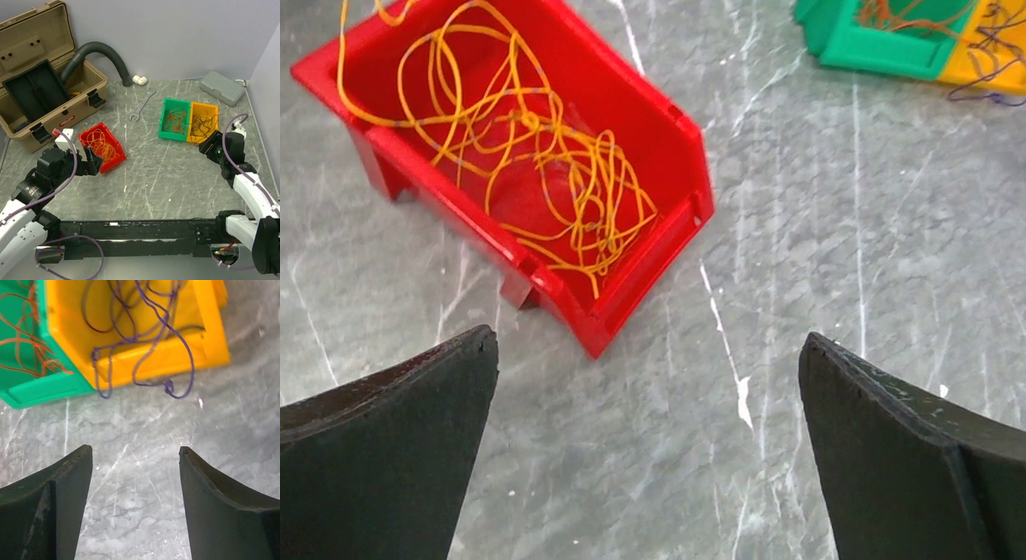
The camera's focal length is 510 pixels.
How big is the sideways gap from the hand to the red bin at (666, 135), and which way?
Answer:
right: 0.3cm
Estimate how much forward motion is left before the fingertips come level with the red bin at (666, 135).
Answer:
15.3cm
